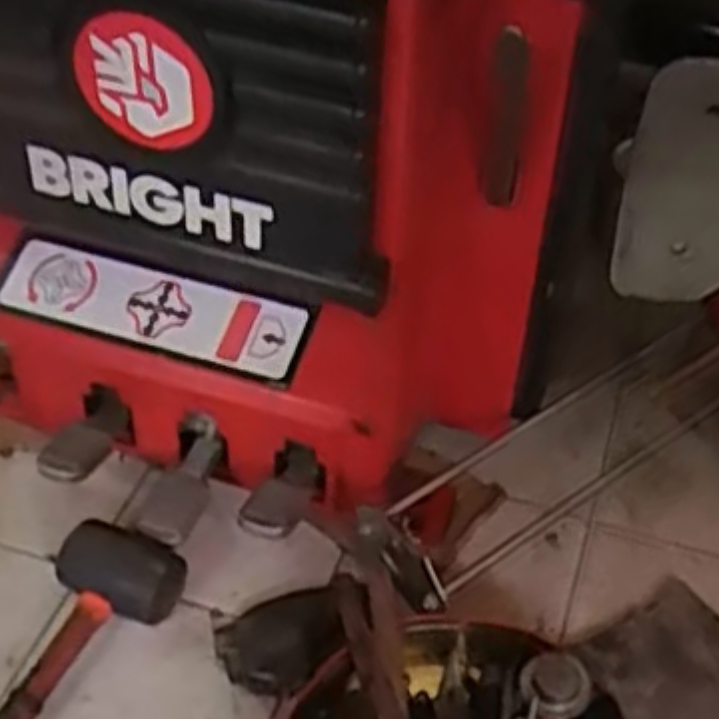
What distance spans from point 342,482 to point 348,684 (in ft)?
0.60

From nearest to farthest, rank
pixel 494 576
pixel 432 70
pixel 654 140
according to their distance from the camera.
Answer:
pixel 432 70 → pixel 654 140 → pixel 494 576

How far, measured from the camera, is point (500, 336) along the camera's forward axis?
3.189 ft

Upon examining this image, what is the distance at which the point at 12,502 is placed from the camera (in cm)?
105.6

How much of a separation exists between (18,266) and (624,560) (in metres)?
0.56

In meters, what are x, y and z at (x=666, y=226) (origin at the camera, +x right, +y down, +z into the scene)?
(0.259, -0.112, 0.967)

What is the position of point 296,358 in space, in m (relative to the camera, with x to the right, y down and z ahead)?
(-0.045, -0.001, 0.845)

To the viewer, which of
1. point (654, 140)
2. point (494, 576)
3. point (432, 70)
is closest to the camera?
point (432, 70)

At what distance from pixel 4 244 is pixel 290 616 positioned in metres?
0.37

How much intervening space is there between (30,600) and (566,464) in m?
0.49

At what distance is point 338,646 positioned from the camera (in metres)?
0.89

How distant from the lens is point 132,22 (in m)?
0.76

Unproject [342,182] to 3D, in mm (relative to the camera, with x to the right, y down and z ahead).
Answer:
(-11, -118, 775)

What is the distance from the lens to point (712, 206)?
0.95 m

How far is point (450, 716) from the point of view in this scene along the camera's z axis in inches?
34.23

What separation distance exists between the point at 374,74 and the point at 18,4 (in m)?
0.27

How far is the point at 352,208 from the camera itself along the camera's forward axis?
787 millimetres

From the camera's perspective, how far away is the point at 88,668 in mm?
924

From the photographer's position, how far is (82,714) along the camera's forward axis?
35.70 inches

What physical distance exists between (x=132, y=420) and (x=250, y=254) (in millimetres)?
265

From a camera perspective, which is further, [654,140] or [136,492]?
[136,492]

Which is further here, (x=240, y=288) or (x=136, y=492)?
(x=136, y=492)

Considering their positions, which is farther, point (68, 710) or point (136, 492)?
point (136, 492)
